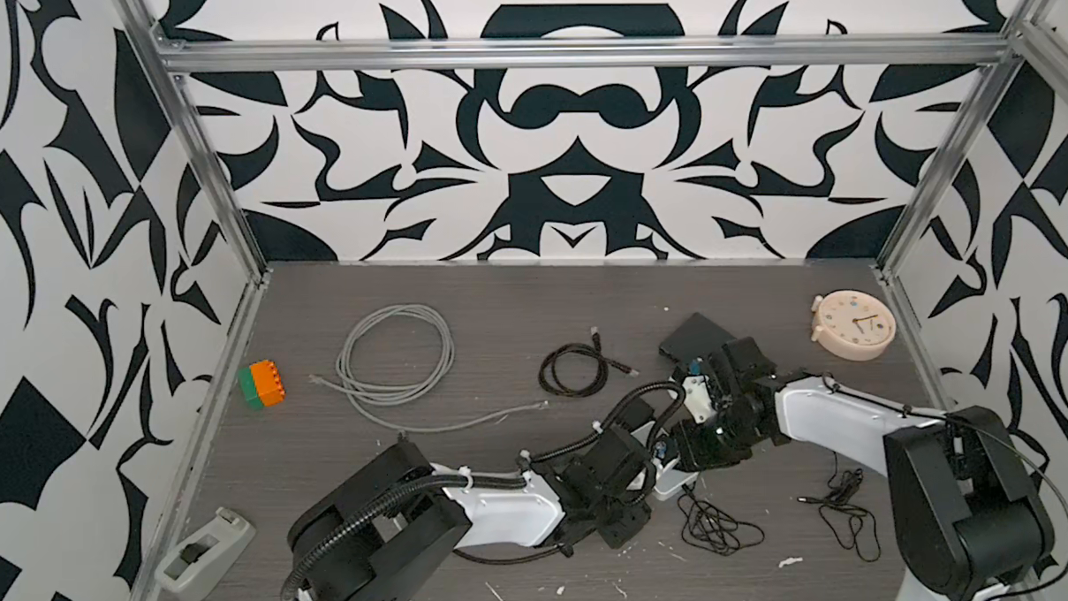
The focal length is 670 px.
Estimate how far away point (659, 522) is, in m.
0.927
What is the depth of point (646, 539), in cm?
91.2
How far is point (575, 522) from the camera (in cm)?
69.3
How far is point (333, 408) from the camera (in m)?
1.045
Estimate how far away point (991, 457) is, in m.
0.522
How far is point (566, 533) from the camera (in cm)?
69.6
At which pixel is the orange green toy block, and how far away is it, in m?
(261, 383), 1.055 m
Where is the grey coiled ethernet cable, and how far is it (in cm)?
(366, 395), 104.9 cm
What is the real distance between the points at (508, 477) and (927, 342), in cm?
91.7
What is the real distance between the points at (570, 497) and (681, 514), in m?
0.282
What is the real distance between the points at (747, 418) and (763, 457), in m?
0.284
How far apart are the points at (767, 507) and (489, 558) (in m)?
0.392
